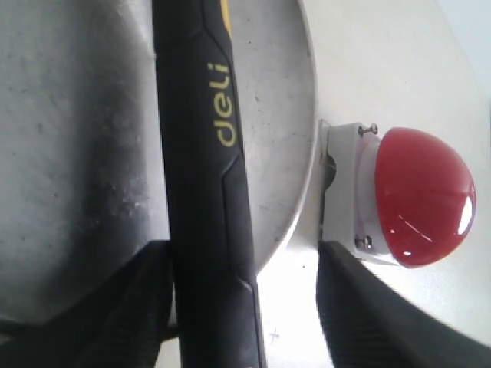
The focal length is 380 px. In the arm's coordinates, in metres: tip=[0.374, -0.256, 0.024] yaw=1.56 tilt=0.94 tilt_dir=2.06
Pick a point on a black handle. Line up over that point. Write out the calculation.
Black handle: pixel (203, 152)
Going straight down, the gripper lands at: (162, 250)
Offset right in the image ≈ -0.021 m, after correcting for the viewing angle (in raw pixels, the point is right of the landing spot)
Offset up in the image ≈ 0.035 m
Image right, in the arm's axes = (cos(yaw), sin(yaw)) = (cos(1.56), sin(1.56)) = (0.011, 1.000)
Image up, in the arm's axes = (-sin(yaw), cos(yaw)) = (-1.000, 0.011)
Move = offset right * image right + offset up * image up = -0.021 * (0.011, 1.000) + 0.035 * (-1.000, 0.011) = (-0.035, -0.021) m
Goal = tip + move = (0.374, -0.256) + (-0.035, -0.021) = (0.339, -0.277) m
Length of the move = sqrt((-0.035)^2 + (-0.021)^2) = 0.041 m
Lined up before moving (within 0.02 m)? 0.041 >= 0.02, so no
